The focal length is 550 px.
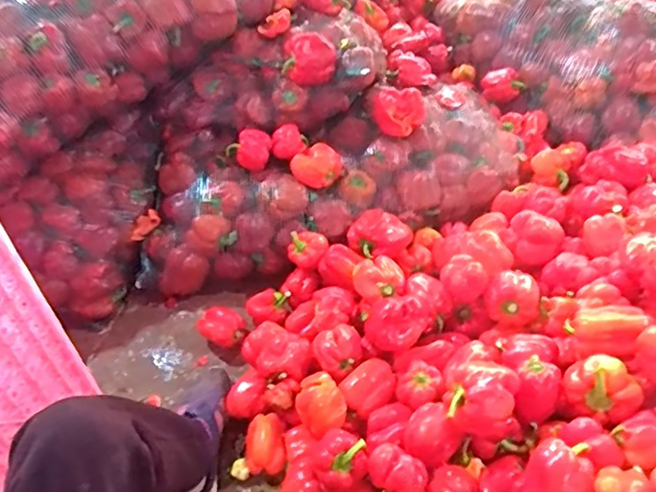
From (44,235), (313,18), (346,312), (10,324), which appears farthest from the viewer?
(313,18)

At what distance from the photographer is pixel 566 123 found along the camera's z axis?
4.270 feet

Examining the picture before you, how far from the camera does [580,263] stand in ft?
3.12

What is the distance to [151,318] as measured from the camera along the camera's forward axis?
44.88 inches

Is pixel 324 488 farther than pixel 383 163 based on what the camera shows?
No

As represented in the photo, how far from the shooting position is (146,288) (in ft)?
3.72

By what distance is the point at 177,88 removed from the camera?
1172 millimetres

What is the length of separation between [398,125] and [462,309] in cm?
40.9

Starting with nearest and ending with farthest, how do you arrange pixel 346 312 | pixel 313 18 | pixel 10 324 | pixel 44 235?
pixel 10 324 < pixel 346 312 < pixel 44 235 < pixel 313 18

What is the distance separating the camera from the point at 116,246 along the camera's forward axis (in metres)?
1.09

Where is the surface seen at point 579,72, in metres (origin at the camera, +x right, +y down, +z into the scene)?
(0.588, -0.406, 1.290)

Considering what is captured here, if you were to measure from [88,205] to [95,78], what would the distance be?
24.8 centimetres

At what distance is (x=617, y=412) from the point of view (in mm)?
731

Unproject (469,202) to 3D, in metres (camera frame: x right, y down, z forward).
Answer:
(0.293, -0.090, 1.148)

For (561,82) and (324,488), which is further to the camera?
(561,82)

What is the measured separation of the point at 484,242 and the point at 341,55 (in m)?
0.49

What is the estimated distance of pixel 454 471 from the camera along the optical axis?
729 mm

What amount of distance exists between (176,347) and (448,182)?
636 millimetres

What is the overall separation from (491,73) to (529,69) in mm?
105

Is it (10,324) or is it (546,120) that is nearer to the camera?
(10,324)

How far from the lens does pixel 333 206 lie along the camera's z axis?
3.676ft

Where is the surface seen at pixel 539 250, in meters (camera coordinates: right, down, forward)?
(0.392, 0.009, 1.025)

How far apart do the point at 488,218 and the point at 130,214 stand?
72.5 cm
